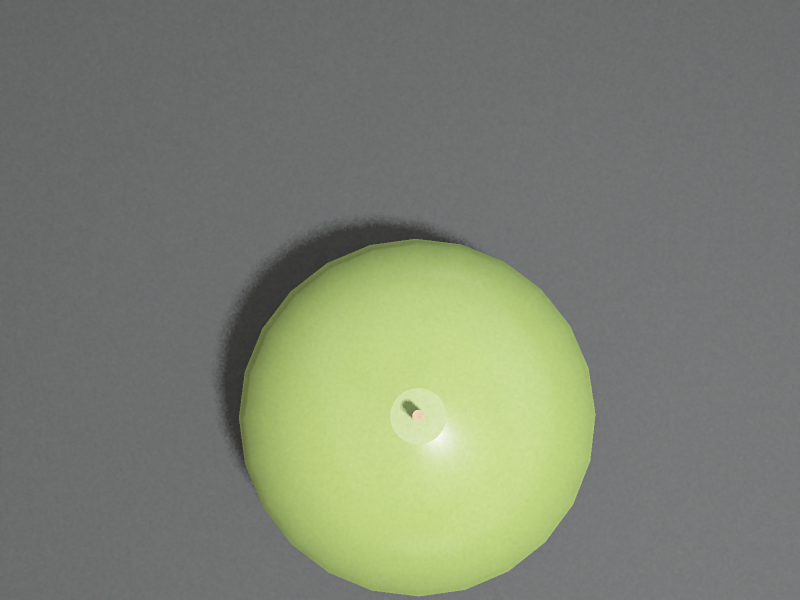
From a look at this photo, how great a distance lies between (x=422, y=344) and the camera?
32.1 centimetres

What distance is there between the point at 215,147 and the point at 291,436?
3.91 inches

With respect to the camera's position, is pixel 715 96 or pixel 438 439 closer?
pixel 438 439

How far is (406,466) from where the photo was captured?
1.046 ft

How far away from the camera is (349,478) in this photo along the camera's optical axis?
321 mm

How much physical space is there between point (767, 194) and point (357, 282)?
0.395ft

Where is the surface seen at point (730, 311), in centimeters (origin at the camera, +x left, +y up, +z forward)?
(-8.2, -0.3, 39.3)

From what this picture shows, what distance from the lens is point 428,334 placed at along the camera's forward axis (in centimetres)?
32.2

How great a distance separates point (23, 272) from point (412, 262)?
11.3 cm

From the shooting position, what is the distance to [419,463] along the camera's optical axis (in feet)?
1.046

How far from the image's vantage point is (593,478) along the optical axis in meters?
0.390

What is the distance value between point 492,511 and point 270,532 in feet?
0.276

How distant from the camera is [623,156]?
0.396 meters

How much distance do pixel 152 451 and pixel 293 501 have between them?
7.2 centimetres

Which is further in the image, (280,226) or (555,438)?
(280,226)

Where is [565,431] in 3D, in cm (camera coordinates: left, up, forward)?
(-3.5, -2.8, 33.1)

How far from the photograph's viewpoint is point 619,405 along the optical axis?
0.391 meters

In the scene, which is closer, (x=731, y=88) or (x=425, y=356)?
(x=425, y=356)

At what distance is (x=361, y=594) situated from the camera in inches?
15.28

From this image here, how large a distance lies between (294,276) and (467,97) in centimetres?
6.2

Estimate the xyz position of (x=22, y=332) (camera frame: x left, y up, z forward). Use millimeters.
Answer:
(94, -8, 393)
